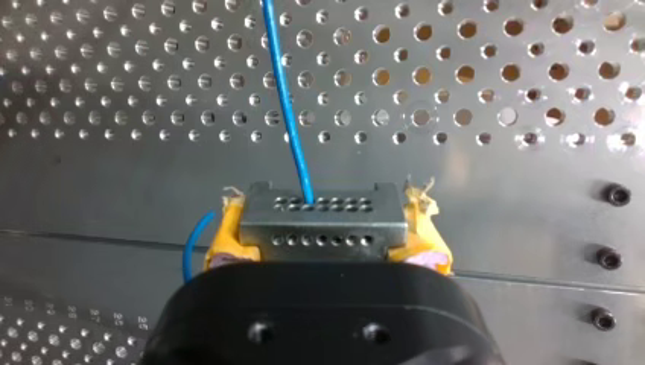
What's the camera's distance to the grey connector seen at x=320, y=207? Give it in cm.
Answer: 12.3
point x=227, y=250 vs point x=618, y=88, which is further away
Answer: point x=618, y=88
Quick one: depth of point x=635, y=111? Give it in cm.
Answer: 19.9
What distance separates point x=586, y=53 from the camera? Give it in cm.
Answer: 20.1
Determine the distance from point x=635, y=111 to point x=601, y=251. Give it in cm.
Answer: 6.5
Could you work out the distance between point x=227, y=250 and the grey connector seen at x=320, y=207? Give it in cm.
Answer: 2.7
